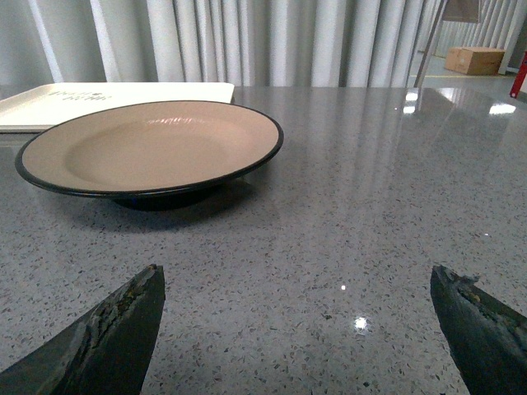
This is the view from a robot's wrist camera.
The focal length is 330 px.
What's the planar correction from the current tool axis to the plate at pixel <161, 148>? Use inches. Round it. left 5in, down 2in
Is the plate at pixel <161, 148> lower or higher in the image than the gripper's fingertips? higher
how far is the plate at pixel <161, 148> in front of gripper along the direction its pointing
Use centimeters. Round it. 26cm
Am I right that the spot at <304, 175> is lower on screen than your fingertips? no
